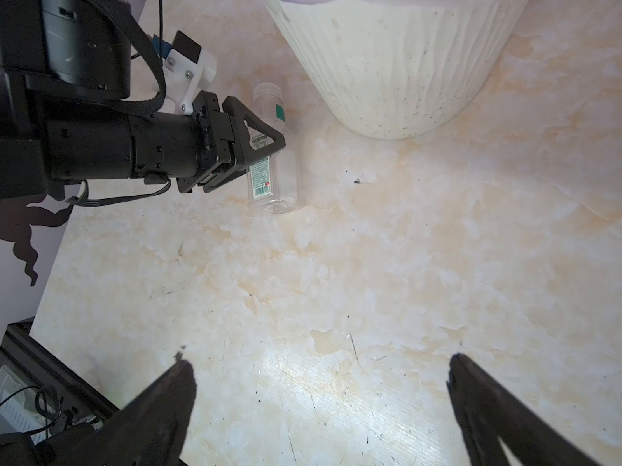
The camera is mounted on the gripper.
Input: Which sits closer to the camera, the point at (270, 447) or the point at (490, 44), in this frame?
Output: The point at (490, 44) is in front.
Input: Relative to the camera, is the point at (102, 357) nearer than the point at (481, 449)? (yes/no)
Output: No
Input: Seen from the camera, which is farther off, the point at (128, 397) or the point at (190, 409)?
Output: The point at (128, 397) is farther.
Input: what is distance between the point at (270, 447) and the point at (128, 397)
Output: ~24.6 centimetres
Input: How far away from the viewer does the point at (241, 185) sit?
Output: Close to 39.7 centimetres.
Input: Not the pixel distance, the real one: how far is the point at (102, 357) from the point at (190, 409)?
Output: My estimate is 48.2 centimetres.
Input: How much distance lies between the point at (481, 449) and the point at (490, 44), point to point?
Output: Somewhere around 24.8 centimetres.
